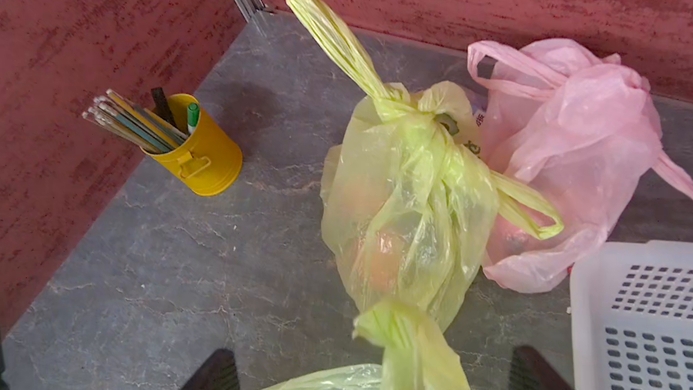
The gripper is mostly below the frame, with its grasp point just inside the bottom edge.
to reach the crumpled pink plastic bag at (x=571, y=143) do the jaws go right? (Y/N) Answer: Y
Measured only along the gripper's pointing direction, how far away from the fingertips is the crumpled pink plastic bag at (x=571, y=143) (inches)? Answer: roughly 9.3 inches
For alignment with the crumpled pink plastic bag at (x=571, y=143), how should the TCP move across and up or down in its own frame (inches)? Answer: right: 6.7 inches, down: 2.3 inches
